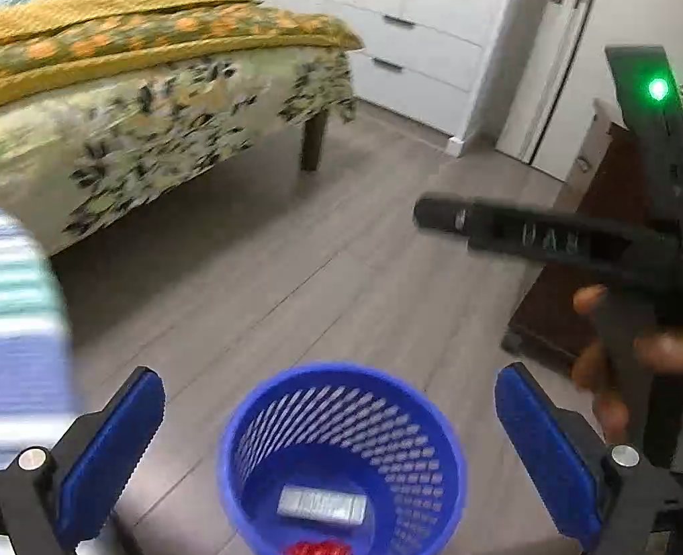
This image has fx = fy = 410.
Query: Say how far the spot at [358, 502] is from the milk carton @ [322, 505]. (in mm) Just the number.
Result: 50
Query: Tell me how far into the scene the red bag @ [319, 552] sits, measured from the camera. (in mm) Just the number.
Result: 464
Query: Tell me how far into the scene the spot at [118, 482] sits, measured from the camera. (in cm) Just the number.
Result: 7.9
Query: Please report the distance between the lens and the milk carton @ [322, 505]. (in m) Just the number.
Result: 0.496
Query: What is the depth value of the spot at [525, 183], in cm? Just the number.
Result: 170.3
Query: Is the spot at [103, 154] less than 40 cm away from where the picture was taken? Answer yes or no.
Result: no
